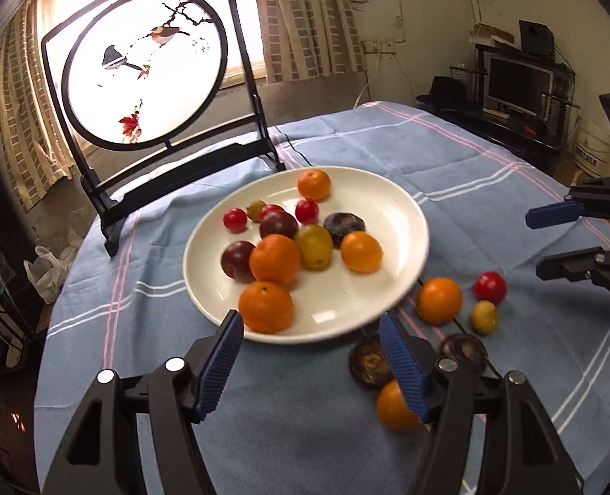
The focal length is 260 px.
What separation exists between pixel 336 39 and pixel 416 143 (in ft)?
2.305

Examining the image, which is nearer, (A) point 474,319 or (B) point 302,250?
(A) point 474,319

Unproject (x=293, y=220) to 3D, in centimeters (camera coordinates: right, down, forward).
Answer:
(-1.2, -2.8, 26.2)

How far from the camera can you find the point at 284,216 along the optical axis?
260 millimetres

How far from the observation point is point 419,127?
49.9cm

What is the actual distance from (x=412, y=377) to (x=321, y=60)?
3.496ft

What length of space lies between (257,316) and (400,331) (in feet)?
0.380

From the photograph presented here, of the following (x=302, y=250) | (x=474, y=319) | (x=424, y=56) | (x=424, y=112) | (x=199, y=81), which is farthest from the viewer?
(x=424, y=56)

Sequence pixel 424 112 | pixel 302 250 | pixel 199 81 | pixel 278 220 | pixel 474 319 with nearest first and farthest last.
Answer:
pixel 474 319, pixel 302 250, pixel 278 220, pixel 199 81, pixel 424 112

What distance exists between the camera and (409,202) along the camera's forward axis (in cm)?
25.7

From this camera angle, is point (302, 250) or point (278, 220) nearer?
point (302, 250)

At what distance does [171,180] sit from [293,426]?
1.403ft

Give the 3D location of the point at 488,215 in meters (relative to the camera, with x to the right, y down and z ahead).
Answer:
(0.237, -0.043, 0.266)

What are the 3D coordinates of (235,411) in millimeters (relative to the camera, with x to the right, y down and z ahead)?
(-53, 124, 158)

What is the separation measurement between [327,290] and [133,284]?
0.839 feet

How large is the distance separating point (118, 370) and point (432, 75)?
5.504ft

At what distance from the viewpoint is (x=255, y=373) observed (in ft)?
0.594

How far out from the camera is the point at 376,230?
0.272 metres

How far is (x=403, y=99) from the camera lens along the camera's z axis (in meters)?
1.118

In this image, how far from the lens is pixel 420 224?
230 millimetres

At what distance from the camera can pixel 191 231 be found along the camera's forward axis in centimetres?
35.2

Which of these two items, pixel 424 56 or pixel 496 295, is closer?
pixel 496 295

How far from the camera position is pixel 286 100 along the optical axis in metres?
1.010
